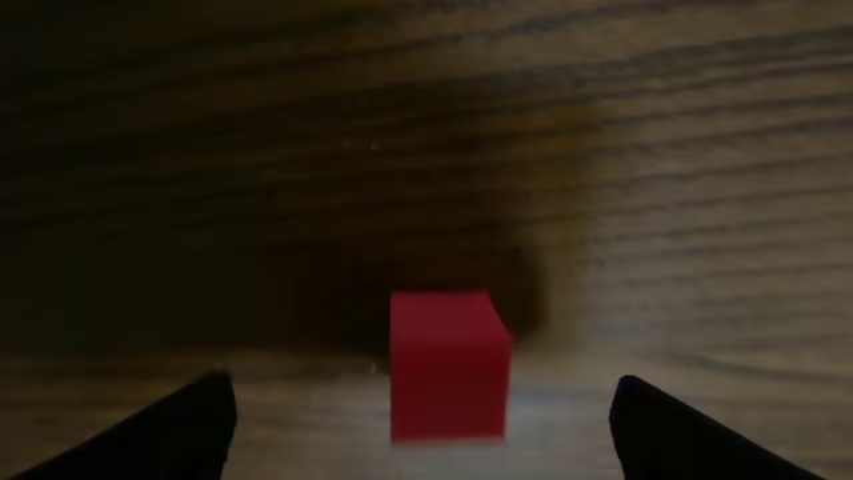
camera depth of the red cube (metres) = 0.09
